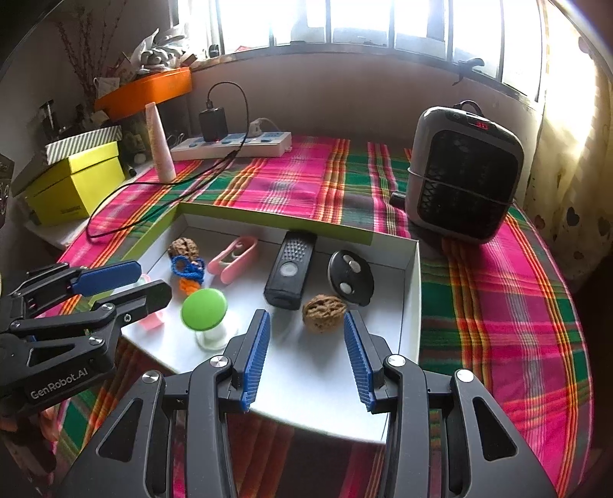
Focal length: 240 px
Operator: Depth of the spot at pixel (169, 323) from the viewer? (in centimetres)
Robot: 16.5 cm
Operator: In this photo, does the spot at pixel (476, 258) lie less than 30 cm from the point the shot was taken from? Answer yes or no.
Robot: Yes
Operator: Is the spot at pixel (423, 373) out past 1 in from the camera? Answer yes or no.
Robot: Yes
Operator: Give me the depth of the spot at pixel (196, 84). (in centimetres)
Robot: 46.3 cm
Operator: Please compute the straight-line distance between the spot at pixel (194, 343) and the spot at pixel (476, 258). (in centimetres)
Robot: 27.9 cm
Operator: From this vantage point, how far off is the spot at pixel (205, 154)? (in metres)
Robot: 0.401 m
